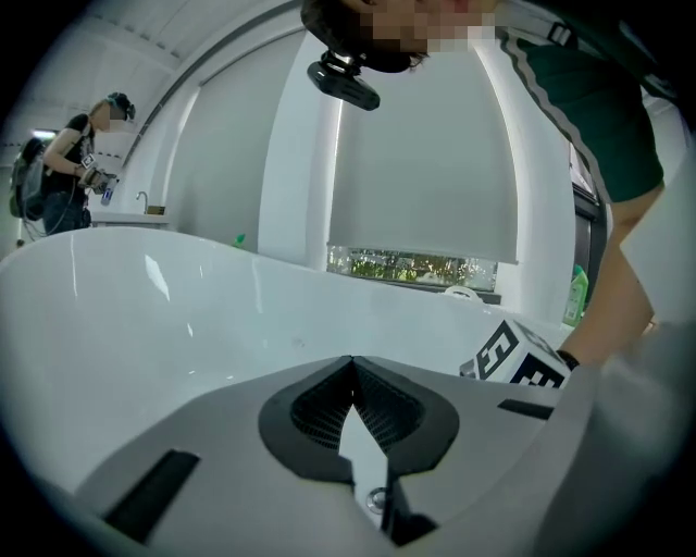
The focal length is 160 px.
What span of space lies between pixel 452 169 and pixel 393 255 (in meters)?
0.415

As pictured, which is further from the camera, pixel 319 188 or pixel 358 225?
pixel 358 225

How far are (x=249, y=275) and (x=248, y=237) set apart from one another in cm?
35.7

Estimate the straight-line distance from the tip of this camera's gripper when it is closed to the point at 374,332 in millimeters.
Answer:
284

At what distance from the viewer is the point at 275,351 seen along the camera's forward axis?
440 mm

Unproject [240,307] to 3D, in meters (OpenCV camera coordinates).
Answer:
(-0.343, 0.091, 0.463)

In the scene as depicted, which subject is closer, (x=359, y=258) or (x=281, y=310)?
(x=281, y=310)

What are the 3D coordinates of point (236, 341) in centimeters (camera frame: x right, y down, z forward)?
(-36.8, 20.4, 45.8)

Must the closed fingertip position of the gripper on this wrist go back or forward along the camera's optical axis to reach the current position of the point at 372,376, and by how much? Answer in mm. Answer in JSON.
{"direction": "back", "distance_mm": 29}

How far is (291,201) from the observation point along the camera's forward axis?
1.556 feet

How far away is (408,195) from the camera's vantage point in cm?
53.3

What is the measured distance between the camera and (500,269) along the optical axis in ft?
1.868

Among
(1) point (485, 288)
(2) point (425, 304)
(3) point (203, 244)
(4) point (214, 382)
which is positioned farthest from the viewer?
(1) point (485, 288)

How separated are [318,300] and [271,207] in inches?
13.99

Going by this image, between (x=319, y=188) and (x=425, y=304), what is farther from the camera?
(x=319, y=188)

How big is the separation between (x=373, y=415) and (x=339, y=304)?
0.319 meters

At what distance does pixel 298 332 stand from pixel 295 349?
0.055 metres

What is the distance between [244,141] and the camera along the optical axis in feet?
2.102

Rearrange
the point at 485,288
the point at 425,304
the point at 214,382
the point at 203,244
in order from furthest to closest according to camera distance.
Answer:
1. the point at 485,288
2. the point at 203,244
3. the point at 214,382
4. the point at 425,304

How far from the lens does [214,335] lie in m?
0.455

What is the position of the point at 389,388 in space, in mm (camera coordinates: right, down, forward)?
(20, 53, 69)

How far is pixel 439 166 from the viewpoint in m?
0.490

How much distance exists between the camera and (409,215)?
54.1 centimetres

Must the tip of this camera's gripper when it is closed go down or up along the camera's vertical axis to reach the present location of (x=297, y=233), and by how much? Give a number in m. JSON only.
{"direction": "up", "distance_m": 0.194}

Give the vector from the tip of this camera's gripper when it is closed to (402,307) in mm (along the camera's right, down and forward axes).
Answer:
(114, 11, 248)

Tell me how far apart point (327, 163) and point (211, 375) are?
866mm

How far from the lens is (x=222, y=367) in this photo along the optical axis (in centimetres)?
43.9
